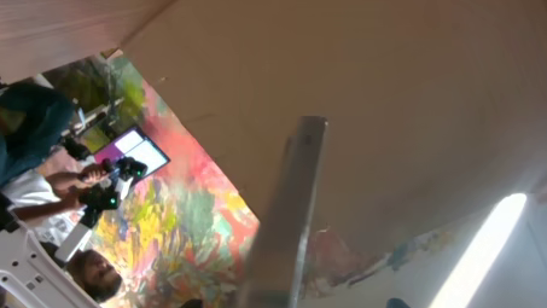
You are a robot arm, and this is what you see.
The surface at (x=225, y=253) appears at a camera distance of 119.1 inches.
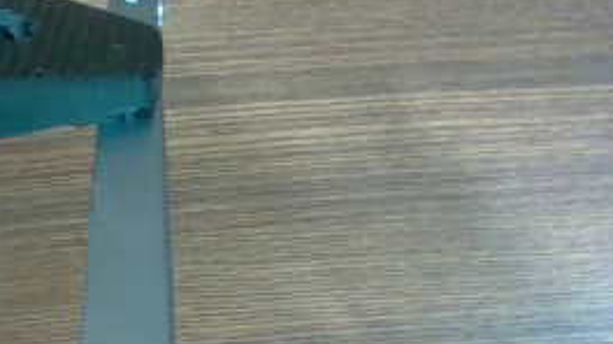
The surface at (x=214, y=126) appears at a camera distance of 12.3 inches.
